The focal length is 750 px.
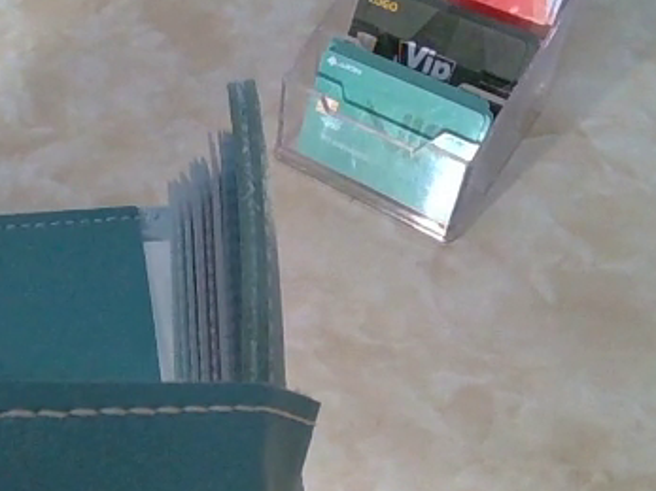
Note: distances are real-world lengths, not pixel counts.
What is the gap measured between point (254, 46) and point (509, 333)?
0.222 m

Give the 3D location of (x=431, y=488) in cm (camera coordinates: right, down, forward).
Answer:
(4.3, 10.1, 31.2)

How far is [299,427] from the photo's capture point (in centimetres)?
8.2

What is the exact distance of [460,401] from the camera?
0.329 m

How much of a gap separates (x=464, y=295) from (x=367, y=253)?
0.050 meters

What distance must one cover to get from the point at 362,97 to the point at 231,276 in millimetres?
280

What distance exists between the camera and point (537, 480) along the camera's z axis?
0.310 metres

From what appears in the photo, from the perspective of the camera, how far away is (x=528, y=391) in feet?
1.078

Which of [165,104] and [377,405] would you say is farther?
[165,104]

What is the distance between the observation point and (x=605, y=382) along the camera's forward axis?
32.8 cm

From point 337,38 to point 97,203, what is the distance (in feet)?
0.502

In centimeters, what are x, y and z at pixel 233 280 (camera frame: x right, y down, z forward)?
(-1.2, 0.4, 9.4)

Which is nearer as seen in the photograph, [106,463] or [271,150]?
[106,463]

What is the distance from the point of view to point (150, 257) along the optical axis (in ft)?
0.510

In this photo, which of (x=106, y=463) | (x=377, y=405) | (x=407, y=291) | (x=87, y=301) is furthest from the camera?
(x=407, y=291)

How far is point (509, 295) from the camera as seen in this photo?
1.152 ft

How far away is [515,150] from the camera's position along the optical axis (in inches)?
15.13

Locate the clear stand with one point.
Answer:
(509,144)
